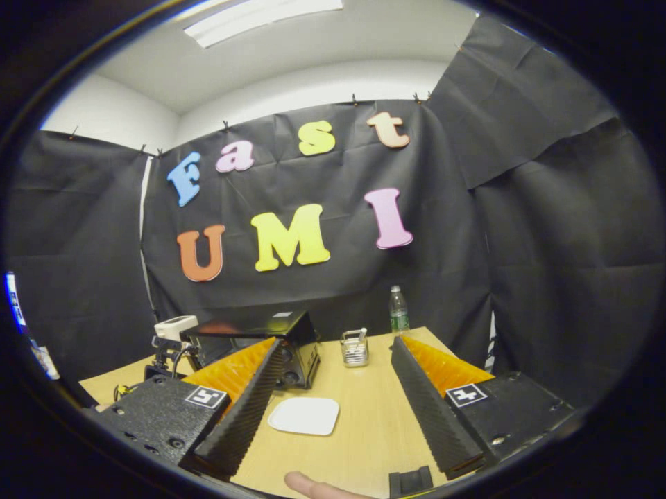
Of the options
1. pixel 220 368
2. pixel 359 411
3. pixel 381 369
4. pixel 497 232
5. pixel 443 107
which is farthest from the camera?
pixel 443 107

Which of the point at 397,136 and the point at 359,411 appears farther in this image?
the point at 397,136

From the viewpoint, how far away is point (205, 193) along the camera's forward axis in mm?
1093

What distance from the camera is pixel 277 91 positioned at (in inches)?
51.31

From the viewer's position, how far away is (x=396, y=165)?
3.340 ft

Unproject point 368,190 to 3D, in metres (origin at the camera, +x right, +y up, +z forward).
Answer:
(0.170, 0.318, 1.020)

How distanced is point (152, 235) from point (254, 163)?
2.711ft

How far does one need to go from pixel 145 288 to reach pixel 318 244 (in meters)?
1.116

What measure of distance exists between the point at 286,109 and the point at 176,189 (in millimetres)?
940

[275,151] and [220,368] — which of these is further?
[275,151]

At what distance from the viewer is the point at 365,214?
39.10 inches

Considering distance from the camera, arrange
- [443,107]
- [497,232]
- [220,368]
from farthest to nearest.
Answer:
[443,107], [497,232], [220,368]

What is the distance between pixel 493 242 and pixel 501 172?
35.6 cm

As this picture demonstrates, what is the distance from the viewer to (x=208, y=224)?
1.061m

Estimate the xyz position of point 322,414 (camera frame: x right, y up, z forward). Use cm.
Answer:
(-2.3, -38.3, 33.8)

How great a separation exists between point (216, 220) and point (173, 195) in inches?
17.86

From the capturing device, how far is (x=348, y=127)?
1.107 meters

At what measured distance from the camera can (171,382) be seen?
0.206 feet

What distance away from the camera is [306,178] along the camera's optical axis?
1.077m

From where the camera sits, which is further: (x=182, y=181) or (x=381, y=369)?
(x=182, y=181)

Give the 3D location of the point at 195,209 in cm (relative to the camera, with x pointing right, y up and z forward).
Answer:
(-78.7, 26.2, 108.2)

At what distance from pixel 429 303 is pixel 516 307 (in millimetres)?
411

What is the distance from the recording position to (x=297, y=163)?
1.092 meters
